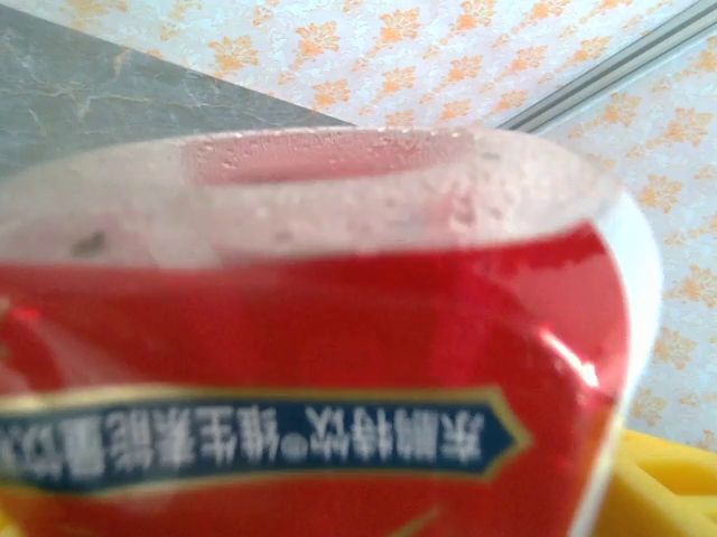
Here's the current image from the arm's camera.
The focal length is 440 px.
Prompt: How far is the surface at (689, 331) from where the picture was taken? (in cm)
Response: ~58.7 cm

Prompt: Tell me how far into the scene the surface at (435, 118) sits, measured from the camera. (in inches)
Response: ~27.5 in

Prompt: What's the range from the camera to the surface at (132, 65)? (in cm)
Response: ~42.9 cm

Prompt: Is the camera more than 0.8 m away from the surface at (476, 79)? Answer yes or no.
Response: no

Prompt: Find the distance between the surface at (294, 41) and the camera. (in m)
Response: ~0.487 m

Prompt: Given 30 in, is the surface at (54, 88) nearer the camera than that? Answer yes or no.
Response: yes

